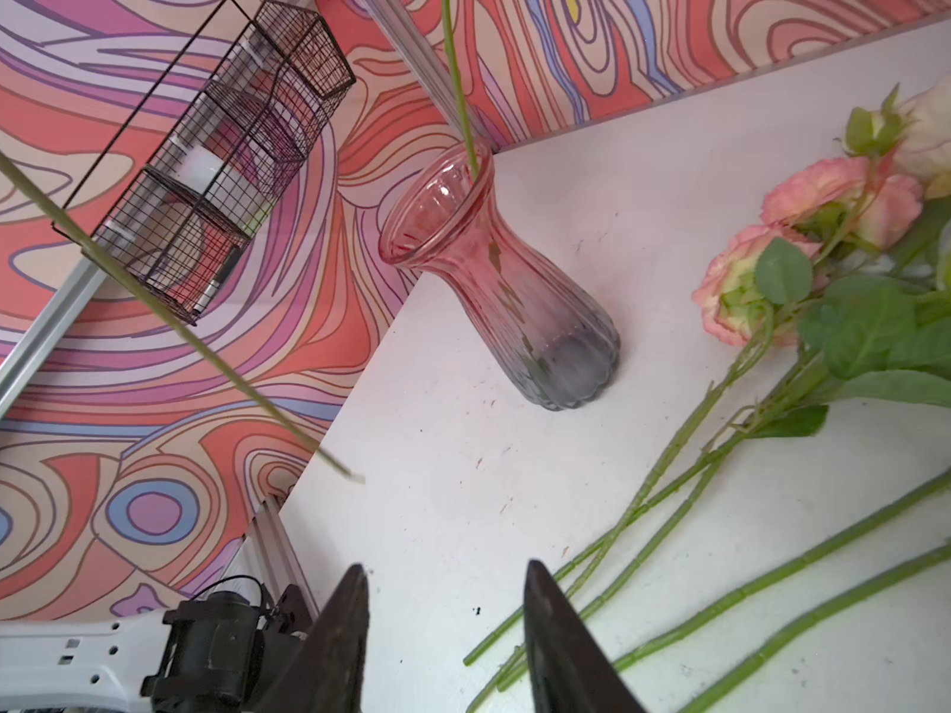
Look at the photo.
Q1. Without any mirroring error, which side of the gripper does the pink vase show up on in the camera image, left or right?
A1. Right

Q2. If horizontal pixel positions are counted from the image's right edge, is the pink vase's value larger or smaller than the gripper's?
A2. Smaller

